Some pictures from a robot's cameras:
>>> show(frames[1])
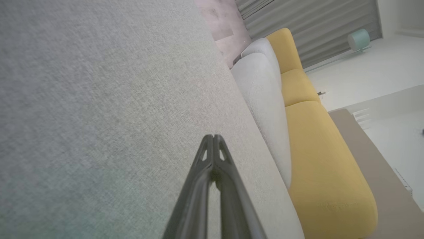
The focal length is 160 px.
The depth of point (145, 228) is 122 millimetres.
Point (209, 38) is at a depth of 328 millimetres.
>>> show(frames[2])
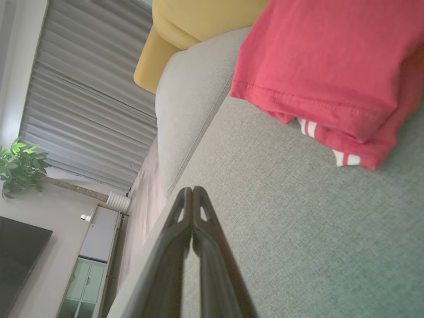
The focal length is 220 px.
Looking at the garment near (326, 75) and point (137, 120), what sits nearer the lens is the garment near (326, 75).
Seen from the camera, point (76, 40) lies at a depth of 3022 millimetres.
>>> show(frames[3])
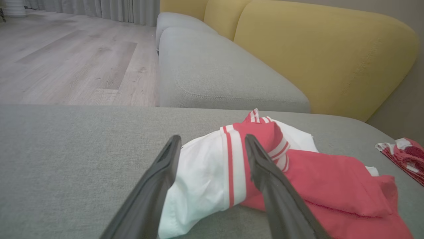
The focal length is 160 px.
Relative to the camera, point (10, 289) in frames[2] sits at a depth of 1727 millimetres.
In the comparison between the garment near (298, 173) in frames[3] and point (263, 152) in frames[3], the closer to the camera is point (263, 152) in frames[3].
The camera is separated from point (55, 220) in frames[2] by 2714 millimetres.
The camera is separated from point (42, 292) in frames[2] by 1912 millimetres.
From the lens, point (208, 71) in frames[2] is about 646 millimetres away.
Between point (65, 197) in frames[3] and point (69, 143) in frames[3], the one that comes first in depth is point (65, 197) in frames[3].
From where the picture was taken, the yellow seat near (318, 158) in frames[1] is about 925 millimetres away.
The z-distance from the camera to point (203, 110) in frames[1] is 219 millimetres.
